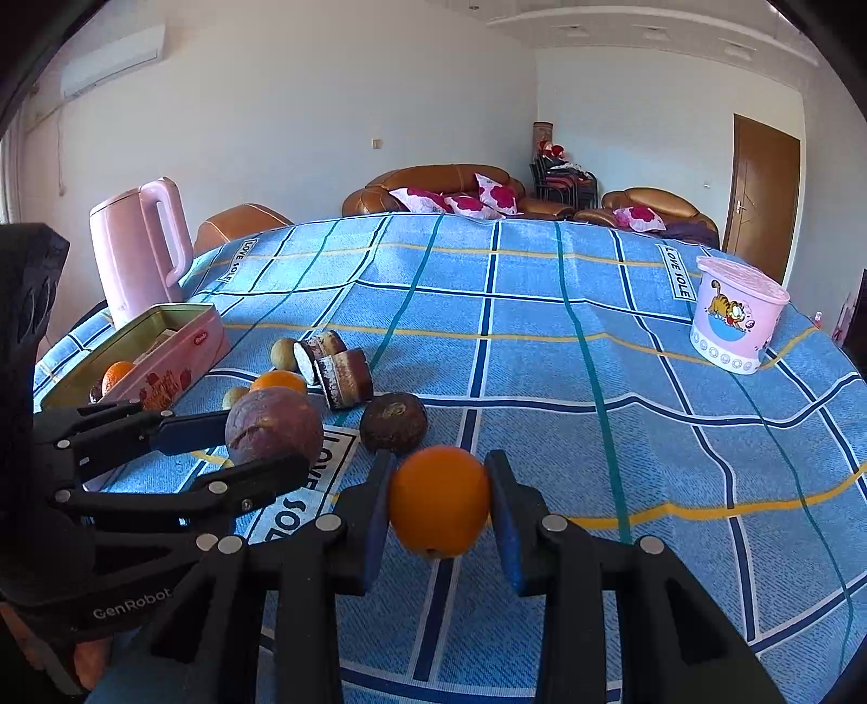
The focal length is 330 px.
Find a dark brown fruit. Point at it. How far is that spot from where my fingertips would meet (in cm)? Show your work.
Where the fingertips would meet: at (440, 464), depth ≈ 12.9 cm
Dark brown fruit: at (395, 419), depth ≈ 16.5 cm
Ahead = object depth - fingertip depth = 16.5 - 12.9 = 3.6 cm
Right of the fingertips ≈ -2.2 cm
Down from the fingertips ≈ -1.3 cm
Total distance = √(ahead² + right² + down²) = √(3.6² + (-2.2)² + (-1.3)²) = 4.4 cm
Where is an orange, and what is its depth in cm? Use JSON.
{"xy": [438, 495], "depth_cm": 9.5}
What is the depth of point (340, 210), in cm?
236.7
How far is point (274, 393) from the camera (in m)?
0.146
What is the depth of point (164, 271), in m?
0.363
